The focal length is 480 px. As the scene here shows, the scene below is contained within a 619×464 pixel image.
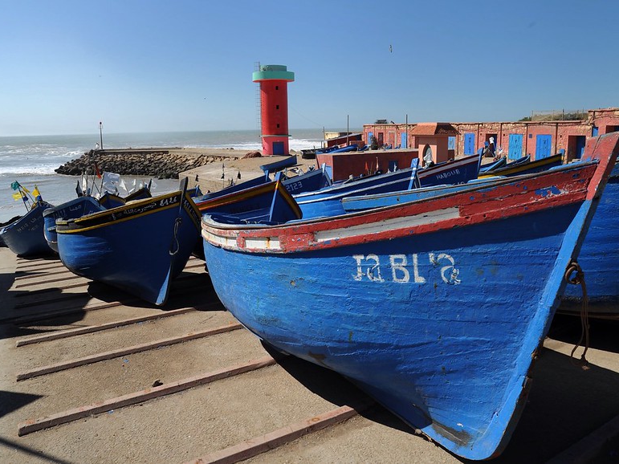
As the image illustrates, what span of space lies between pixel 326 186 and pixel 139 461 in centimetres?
835

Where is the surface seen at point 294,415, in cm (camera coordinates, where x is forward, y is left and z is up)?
(445, 14, -172)

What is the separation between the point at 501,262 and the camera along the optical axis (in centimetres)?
310

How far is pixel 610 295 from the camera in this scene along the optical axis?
203 inches

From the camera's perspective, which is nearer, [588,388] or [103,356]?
[588,388]

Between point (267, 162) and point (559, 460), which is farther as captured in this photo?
point (267, 162)

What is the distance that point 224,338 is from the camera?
20.9 ft

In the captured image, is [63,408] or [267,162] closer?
[63,408]

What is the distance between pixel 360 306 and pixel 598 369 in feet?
10.4

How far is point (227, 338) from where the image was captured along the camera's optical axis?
20.9ft

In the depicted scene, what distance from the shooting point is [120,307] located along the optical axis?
316 inches

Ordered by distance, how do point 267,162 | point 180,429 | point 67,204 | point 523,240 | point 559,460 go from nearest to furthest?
point 523,240 → point 559,460 → point 180,429 → point 67,204 → point 267,162

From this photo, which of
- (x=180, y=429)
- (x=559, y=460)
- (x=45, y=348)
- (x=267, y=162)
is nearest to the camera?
(x=559, y=460)

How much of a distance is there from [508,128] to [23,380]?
26.6 meters

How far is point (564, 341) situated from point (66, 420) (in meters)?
5.56

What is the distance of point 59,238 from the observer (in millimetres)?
8965

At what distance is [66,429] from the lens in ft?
14.3

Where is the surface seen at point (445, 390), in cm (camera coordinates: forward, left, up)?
(359, -103, -119)

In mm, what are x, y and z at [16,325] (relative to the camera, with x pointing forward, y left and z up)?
(7265, 4458, -1423)

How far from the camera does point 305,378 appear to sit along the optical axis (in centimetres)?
514

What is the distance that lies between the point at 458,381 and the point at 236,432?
6.54 feet

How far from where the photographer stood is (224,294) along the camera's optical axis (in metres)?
5.55

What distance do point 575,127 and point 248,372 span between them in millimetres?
22244
